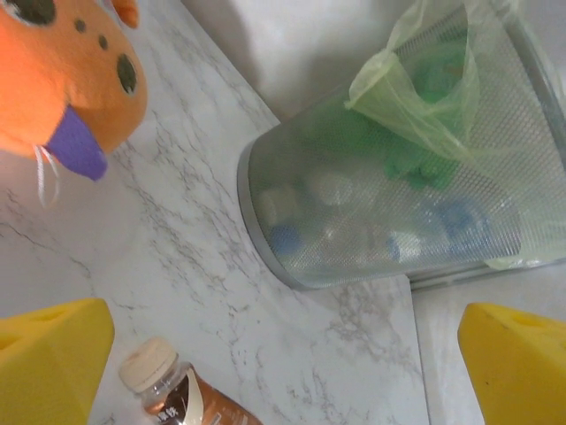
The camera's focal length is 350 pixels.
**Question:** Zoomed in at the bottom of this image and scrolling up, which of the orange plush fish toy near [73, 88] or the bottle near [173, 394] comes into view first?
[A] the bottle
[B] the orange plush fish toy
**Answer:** A

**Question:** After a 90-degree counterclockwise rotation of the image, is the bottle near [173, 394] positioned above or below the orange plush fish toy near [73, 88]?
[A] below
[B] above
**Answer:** B

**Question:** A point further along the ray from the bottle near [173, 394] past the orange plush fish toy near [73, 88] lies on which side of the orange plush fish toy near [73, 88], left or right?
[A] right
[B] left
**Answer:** B

